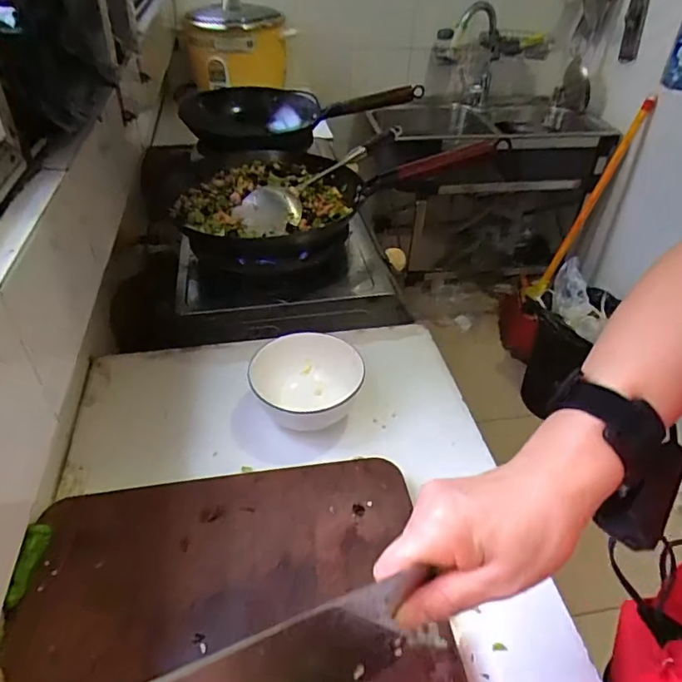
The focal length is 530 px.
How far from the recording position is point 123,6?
2.633 feet

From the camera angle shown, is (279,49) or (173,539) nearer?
(173,539)

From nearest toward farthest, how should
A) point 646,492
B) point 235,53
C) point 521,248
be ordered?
1. point 646,492
2. point 235,53
3. point 521,248

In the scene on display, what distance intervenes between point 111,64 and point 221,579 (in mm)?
645

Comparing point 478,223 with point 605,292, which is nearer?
point 605,292

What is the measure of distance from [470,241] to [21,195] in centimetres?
220.2

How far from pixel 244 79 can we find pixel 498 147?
841 millimetres

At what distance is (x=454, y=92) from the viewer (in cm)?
216.4

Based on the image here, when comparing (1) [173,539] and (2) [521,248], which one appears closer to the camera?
(1) [173,539]

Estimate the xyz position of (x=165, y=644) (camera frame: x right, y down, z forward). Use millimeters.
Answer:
(-138, 238, 416)

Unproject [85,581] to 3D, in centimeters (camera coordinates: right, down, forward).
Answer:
(-21.3, 20.1, 44.2)

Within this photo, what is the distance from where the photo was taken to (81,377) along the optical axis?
2.214ft

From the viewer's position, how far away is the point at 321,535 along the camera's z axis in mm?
485

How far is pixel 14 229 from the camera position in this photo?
39.1cm

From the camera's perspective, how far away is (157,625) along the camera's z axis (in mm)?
424

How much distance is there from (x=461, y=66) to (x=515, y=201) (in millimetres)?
587

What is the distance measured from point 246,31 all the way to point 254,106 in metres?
0.357

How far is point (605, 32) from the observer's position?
2.138m

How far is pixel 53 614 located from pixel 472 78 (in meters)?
2.360

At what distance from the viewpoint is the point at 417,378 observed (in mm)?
703

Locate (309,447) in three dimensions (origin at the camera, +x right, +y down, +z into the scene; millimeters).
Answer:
(-35, 119, 597)

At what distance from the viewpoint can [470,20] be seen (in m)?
2.024

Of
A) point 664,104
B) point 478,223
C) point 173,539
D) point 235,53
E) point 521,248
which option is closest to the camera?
point 173,539
